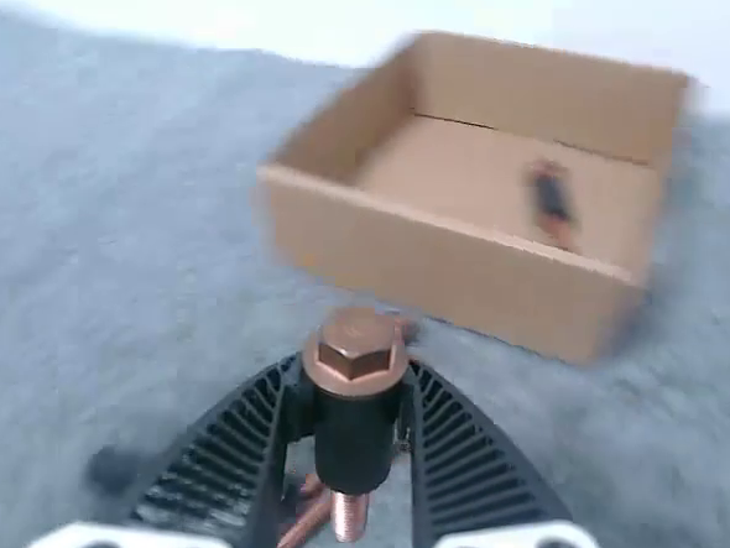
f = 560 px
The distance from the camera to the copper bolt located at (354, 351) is 4.4 inches.
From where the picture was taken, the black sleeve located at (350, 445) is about 4.8 inches away.
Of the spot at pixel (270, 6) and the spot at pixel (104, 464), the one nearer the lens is the spot at pixel (104, 464).
